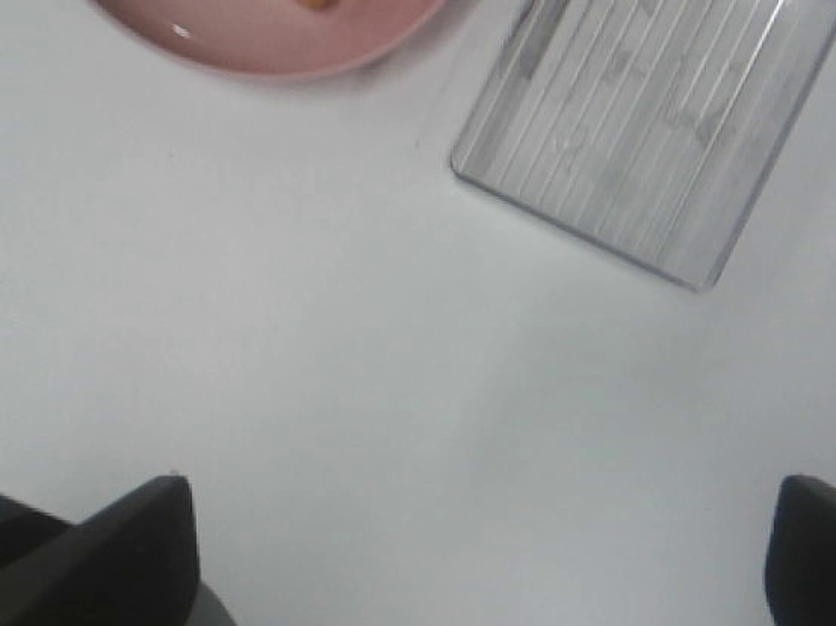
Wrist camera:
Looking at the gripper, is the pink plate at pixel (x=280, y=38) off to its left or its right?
Left.

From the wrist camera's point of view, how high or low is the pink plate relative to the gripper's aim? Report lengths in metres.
0.075 metres up.

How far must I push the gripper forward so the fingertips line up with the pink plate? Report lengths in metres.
Approx. 0.284 metres.

